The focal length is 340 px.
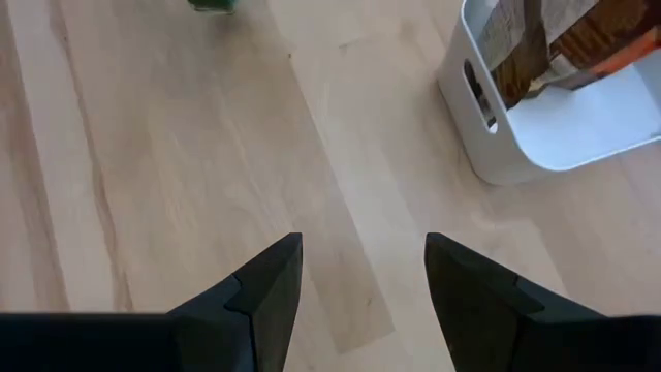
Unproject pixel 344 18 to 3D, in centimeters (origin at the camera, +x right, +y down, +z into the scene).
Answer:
(1.1, -16.1, 32.0)

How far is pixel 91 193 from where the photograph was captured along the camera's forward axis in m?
0.282

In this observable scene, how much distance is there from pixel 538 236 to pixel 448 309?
0.771 ft

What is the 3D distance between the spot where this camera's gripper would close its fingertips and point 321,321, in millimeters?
177

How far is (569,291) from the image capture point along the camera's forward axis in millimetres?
268

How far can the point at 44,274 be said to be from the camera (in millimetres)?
268

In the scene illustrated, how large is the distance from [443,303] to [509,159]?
0.563 ft

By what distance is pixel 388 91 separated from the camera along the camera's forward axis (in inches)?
11.97

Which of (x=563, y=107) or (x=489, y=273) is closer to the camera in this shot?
(x=489, y=273)

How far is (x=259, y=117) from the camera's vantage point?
298mm

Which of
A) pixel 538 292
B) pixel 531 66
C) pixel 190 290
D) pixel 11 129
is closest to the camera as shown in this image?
pixel 538 292

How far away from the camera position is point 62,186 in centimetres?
28.3

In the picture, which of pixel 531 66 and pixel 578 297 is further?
pixel 578 297

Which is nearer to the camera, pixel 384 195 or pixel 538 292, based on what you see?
pixel 538 292

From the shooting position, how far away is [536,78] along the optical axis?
18.1cm

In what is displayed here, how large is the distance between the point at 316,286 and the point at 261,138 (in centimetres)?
13.3

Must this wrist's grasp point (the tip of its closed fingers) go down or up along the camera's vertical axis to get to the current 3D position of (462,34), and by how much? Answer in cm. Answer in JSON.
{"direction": "up", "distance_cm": 12.5}

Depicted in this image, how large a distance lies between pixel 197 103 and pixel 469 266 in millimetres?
285

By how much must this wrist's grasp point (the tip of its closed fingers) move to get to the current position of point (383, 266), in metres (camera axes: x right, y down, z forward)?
(0.031, 0.046, 0.162)

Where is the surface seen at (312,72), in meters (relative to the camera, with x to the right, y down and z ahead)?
(-0.019, -0.104, 0.307)

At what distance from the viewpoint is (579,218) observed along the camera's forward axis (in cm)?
28.0

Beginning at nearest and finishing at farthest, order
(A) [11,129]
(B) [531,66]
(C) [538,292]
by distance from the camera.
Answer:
(C) [538,292] → (B) [531,66] → (A) [11,129]

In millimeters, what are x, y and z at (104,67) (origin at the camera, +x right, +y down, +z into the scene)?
(-211, -110, 307)

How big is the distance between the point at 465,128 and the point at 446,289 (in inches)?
8.49

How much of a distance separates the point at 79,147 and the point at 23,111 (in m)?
0.065

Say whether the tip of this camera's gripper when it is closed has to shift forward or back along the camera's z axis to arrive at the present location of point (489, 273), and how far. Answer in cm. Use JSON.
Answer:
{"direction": "back", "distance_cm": 3.4}

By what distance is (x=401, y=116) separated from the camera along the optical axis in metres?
0.299
